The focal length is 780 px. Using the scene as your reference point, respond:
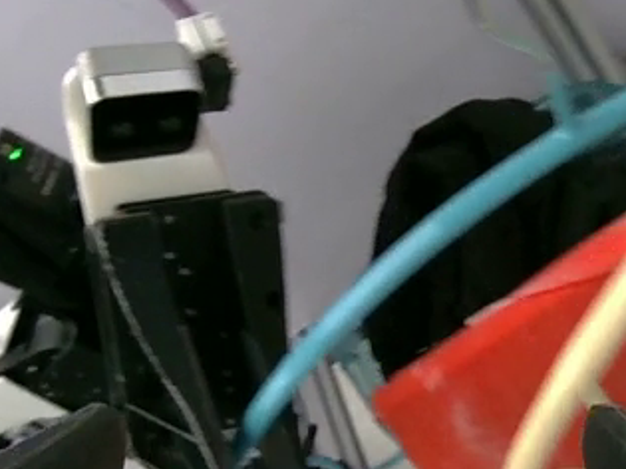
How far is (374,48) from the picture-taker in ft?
2.443

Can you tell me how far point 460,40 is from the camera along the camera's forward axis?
2.482ft

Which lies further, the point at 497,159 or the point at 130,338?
the point at 497,159

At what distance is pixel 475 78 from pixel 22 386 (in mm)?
525

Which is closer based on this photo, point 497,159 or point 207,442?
point 207,442

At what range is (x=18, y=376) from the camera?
1.450 feet

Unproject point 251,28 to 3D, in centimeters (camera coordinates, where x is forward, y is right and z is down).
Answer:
(71.5, -5.3, -18.0)

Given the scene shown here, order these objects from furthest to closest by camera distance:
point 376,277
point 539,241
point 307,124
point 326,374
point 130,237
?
point 326,374
point 307,124
point 539,241
point 130,237
point 376,277

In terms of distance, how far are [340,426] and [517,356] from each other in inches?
21.97

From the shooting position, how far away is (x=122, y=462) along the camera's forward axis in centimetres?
14.8

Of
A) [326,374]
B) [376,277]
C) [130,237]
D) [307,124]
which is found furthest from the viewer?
[326,374]

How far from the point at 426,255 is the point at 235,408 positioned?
0.361 feet

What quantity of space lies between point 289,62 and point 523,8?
0.228 m

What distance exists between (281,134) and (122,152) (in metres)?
0.472

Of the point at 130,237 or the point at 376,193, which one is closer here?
the point at 130,237

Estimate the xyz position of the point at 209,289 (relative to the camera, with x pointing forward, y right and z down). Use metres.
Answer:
(0.316, -0.041, 0.022)

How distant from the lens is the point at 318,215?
2.760ft

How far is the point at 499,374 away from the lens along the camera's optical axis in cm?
27.4

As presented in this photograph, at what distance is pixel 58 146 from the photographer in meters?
0.752

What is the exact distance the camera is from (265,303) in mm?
304

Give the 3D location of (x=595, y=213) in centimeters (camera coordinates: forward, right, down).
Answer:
(50.0, 18.4, -1.4)

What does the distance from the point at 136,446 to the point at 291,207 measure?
528 mm

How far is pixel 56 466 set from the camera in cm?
11.7
